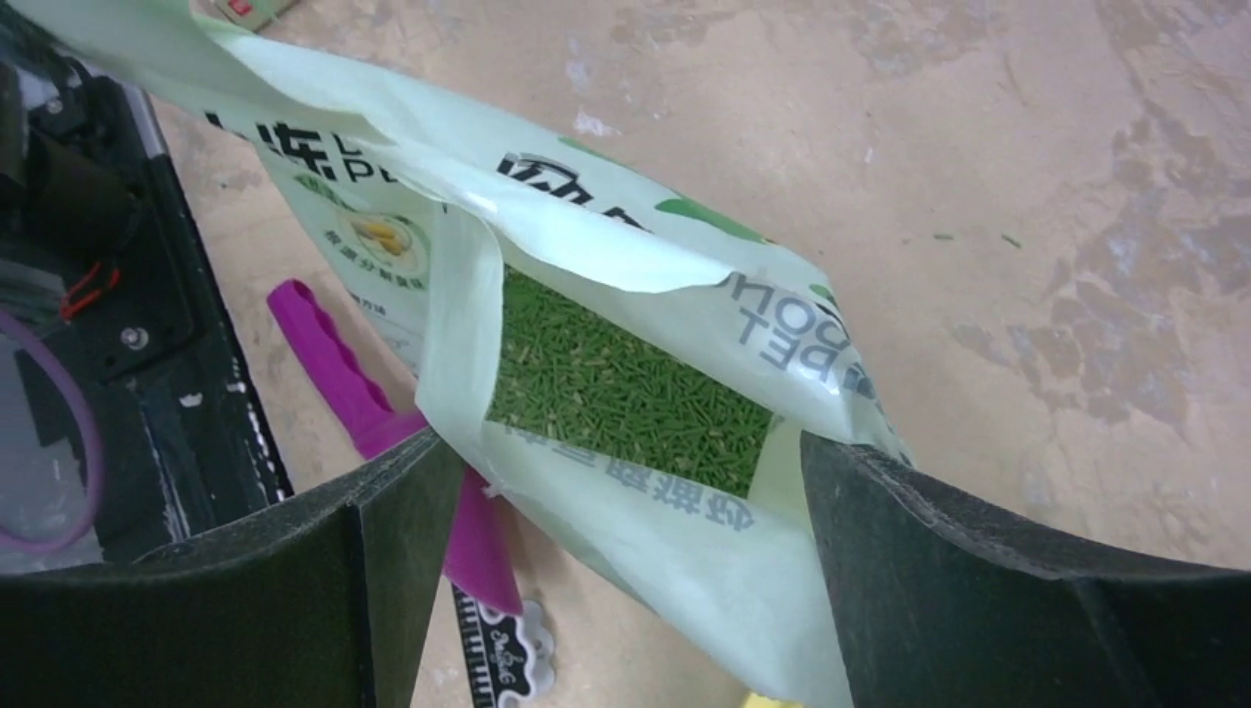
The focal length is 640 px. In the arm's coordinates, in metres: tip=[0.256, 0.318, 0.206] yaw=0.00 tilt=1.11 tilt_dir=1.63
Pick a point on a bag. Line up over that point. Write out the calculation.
Bag: at (666, 273)
Where the gripper would land: (676, 469)
Error right in the picture ≈ 0.012 m
Error up in the picture ≈ 0.023 m
Picture right, in the arm's axes = (cos(yaw), sin(yaw)) = (cos(0.00), sin(0.00)) = (1.000, 0.000)
Picture up, in the arm's axes = (-sin(yaw), cos(yaw)) = (0.000, 1.000)
Move = error right × picture right + error up × picture up = 0.012 × (1.000, 0.000) + 0.023 × (0.000, 1.000) = (0.012, 0.023) m
Target = tip + move = (0.256, 0.318) + (0.012, 0.023) = (0.268, 0.341) m
Distance to move = √(0.012² + 0.023²) = 0.026 m
Lined up before the move (within 0.02 m)? 0.026 ≥ 0.02, so no
